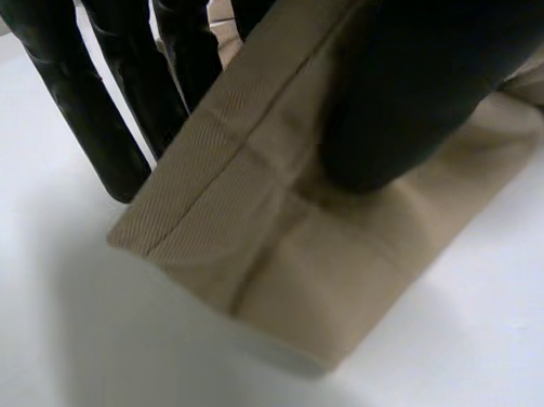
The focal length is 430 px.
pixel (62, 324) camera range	0.13 meters
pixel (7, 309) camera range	0.14 meters
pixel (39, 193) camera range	0.20 meters
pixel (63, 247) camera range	0.16 meters
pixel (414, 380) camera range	0.11 meters
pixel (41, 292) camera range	0.15 meters
